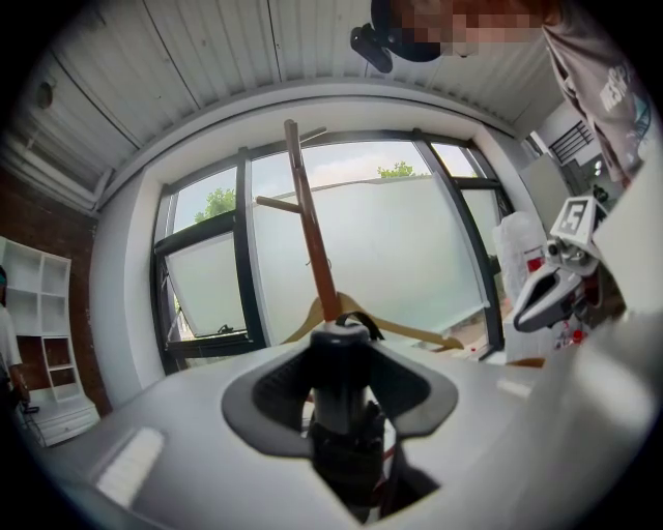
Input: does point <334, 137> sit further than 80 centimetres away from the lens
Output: yes
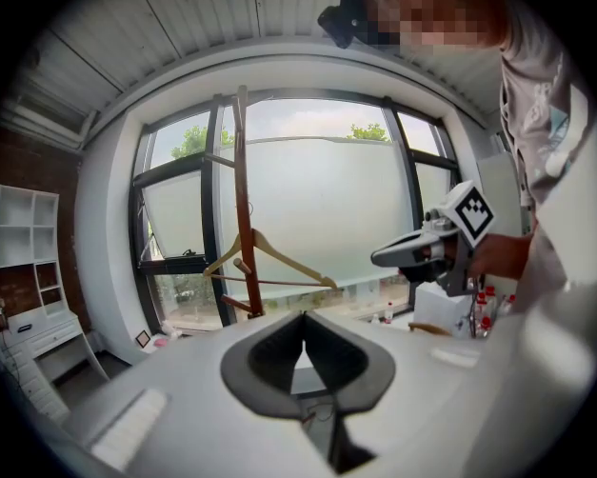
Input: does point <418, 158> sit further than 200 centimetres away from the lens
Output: no
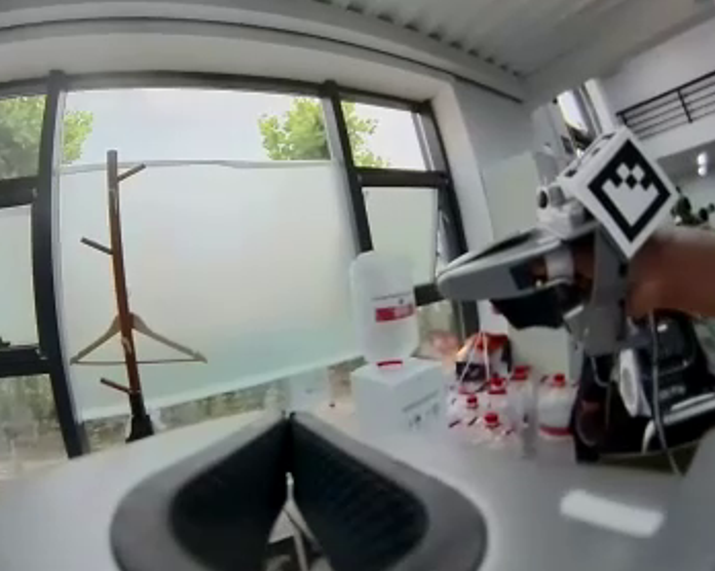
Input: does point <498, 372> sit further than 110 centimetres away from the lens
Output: yes
